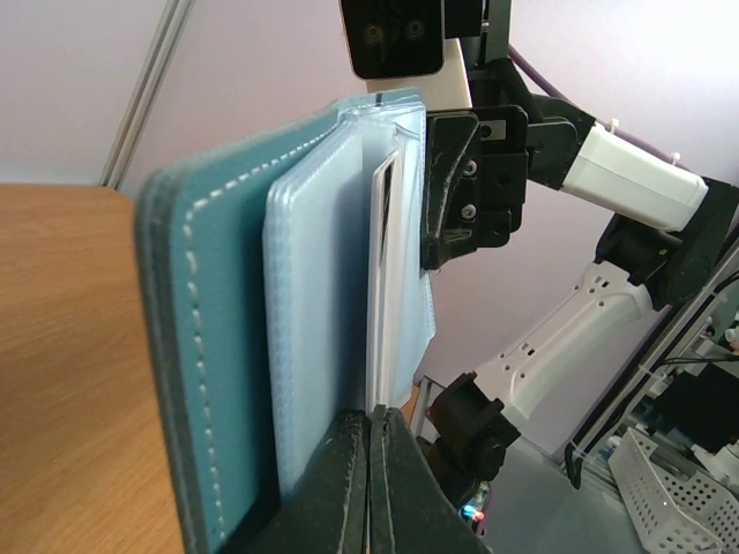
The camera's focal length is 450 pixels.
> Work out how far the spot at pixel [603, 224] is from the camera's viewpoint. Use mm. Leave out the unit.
727
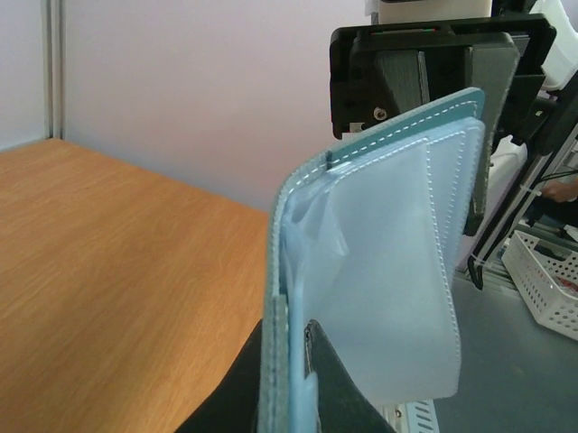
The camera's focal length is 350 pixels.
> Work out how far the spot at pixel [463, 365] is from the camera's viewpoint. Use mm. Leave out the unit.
532
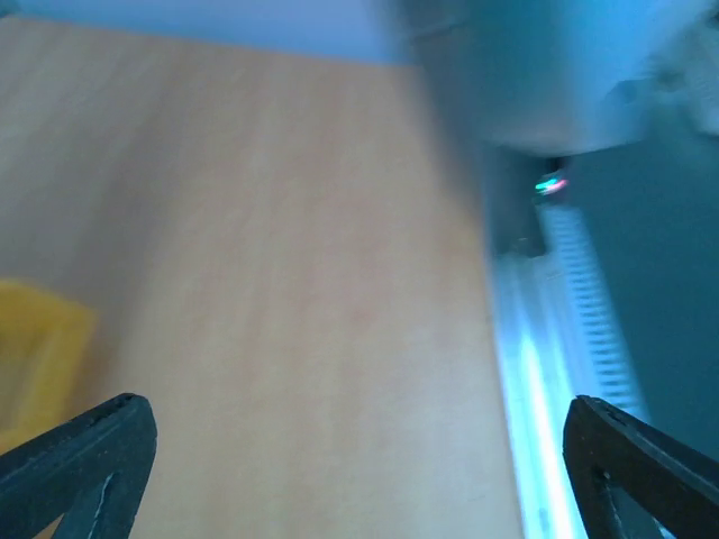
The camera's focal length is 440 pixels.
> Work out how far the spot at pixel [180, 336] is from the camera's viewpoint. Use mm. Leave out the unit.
411
